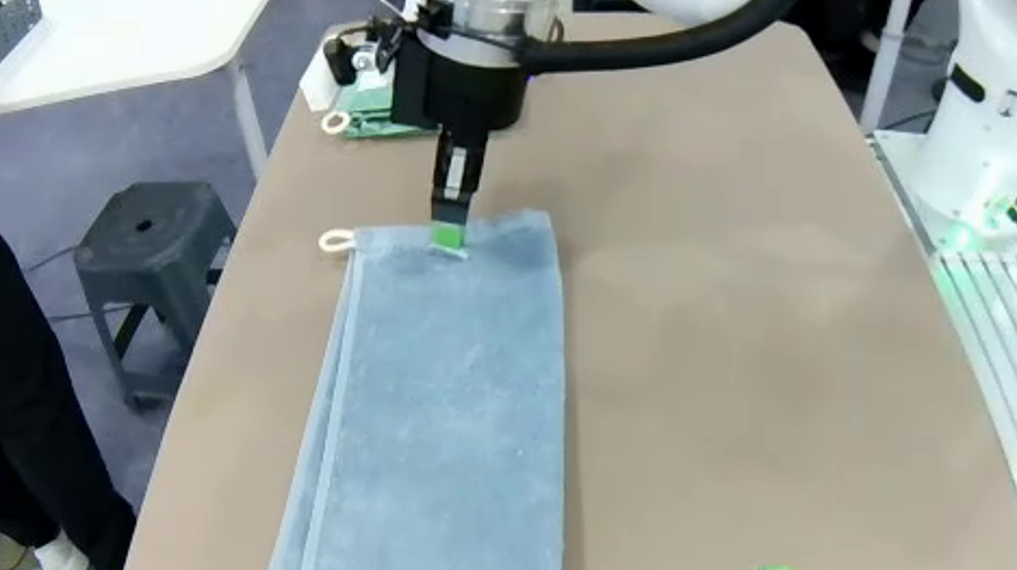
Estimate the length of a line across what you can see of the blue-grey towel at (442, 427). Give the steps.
Physical size ~ 17.2 cm
Endpoints: (306, 426), (562, 429)
Size in the image = sqrt((562 - 306)**2 + (429 - 426)**2) = 256 px
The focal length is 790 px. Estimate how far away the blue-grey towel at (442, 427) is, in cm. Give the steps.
Distance from the camera = focal length * physical size / size in the image = 790 * 17.2 / 256 = 53.1 cm
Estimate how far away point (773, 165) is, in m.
0.698
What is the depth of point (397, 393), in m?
0.538
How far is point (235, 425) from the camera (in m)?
0.524
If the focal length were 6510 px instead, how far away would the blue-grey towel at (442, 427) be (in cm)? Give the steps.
Distance from the camera = focal length * physical size / size in the image = 6510 * 17.2 / 256 = 437.4 cm
